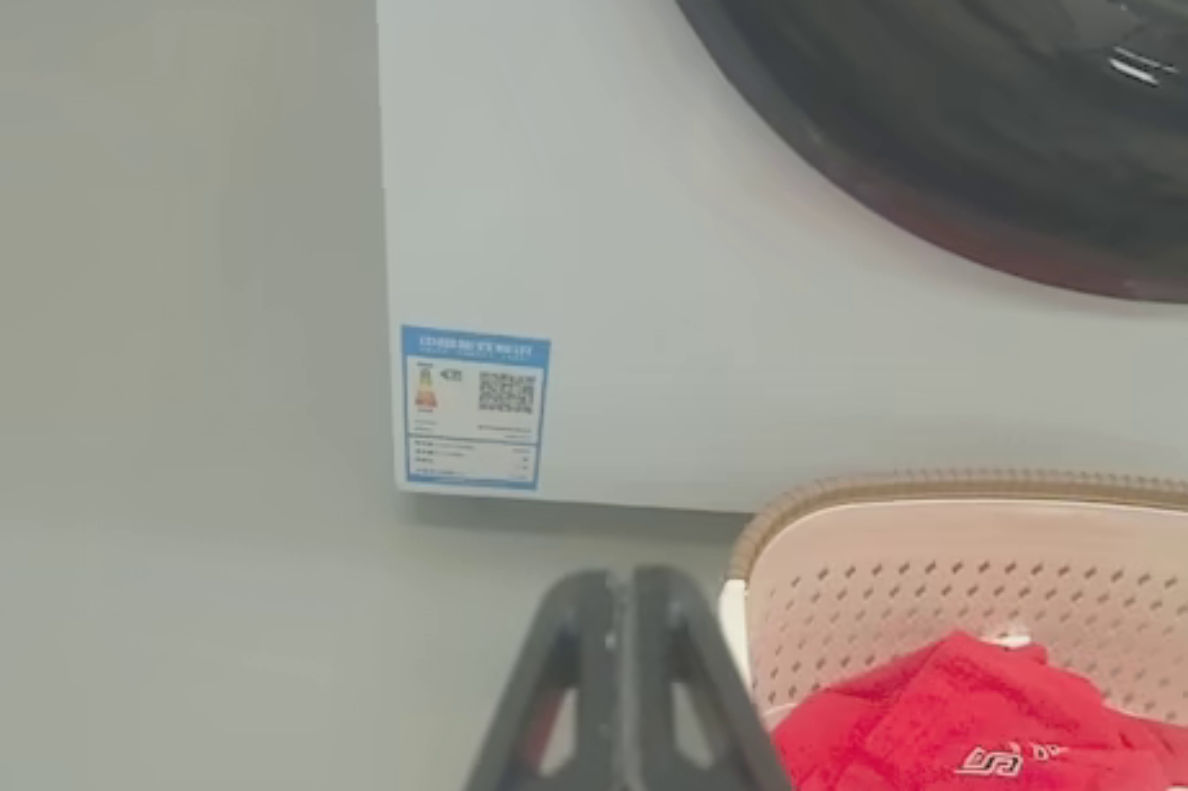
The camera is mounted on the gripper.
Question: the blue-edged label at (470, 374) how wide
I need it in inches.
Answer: Roughly 2.6 in

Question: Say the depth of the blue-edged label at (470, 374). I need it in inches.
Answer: Roughly 23.6 in

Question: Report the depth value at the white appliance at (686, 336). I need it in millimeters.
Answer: Roughly 574 mm

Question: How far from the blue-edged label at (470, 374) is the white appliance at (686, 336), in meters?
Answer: Roughly 0.105 m

